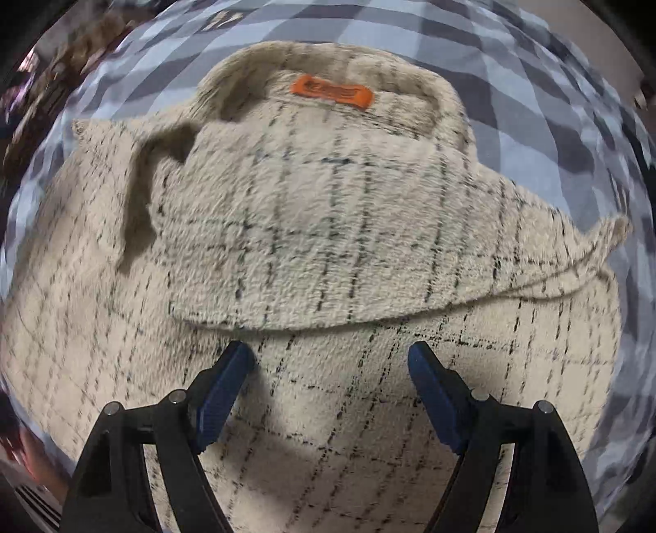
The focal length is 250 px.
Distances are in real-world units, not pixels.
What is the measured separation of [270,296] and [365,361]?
0.190ft

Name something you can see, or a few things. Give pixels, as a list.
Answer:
- cream fleece garment (312,230)
- blue-grey checked bed cover (533,135)
- orange label (332,92)

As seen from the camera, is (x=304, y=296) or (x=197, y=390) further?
(x=304, y=296)

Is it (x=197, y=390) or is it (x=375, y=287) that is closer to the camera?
(x=197, y=390)

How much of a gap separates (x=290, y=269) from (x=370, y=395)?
7.7cm

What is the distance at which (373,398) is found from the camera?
122 mm

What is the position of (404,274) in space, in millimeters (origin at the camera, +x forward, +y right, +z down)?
(118, 37, -2)

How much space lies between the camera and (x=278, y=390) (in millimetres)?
123

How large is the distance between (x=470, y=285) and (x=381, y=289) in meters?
0.048

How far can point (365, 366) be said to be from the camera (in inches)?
4.87

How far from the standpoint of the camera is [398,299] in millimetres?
117

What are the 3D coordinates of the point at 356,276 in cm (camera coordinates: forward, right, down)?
(11.9, 1.3, -0.1)

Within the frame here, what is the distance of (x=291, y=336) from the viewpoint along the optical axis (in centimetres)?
12.6

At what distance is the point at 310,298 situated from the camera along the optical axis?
0.118m

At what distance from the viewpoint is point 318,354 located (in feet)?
0.410

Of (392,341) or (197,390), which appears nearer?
(197,390)

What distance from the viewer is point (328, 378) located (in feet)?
0.405

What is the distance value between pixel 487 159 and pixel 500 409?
0.615 feet
